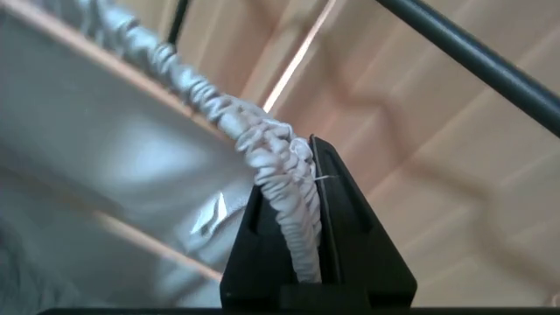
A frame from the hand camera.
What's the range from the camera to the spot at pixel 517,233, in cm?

45.6 cm

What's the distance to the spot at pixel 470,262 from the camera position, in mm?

515 mm

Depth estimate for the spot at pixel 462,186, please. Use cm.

47.5 cm

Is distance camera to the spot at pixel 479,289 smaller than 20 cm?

Nope

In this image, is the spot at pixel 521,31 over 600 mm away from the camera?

Nope

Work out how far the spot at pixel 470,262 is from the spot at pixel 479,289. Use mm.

60 mm

